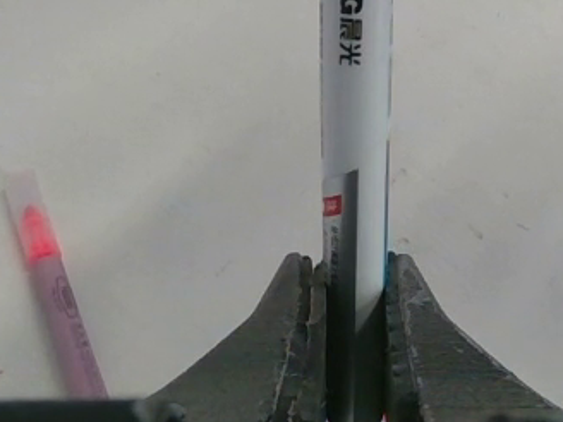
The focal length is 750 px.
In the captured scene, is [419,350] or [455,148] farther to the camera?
[455,148]

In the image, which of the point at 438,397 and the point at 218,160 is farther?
the point at 218,160

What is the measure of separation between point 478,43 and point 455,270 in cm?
17.5

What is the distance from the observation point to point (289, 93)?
38.9 centimetres

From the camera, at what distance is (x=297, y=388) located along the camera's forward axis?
0.289ft

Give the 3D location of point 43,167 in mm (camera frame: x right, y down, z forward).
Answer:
(-99, -19, 326)

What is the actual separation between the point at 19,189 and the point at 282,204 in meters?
0.11

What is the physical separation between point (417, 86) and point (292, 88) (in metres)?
0.08

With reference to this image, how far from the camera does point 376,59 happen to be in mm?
102

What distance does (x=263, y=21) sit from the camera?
41.3 centimetres

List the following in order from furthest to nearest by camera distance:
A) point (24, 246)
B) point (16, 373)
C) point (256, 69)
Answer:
point (256, 69) → point (24, 246) → point (16, 373)

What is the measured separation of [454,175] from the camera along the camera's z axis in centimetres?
38.9

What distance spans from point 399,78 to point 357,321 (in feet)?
1.05

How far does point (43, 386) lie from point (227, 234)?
0.318ft

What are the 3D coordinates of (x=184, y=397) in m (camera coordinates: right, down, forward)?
(-0.010, 0.020, 0.083)

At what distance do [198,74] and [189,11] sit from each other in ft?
0.15

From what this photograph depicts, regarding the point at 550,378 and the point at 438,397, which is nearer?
the point at 438,397

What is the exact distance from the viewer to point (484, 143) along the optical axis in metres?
0.41

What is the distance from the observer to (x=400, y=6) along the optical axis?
45.7 centimetres

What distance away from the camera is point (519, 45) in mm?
471

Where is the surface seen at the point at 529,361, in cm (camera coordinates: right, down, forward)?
(11.6, 7.0, 33.8)

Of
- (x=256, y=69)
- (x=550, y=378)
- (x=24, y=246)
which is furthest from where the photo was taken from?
(x=256, y=69)

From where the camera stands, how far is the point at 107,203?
32.4 cm
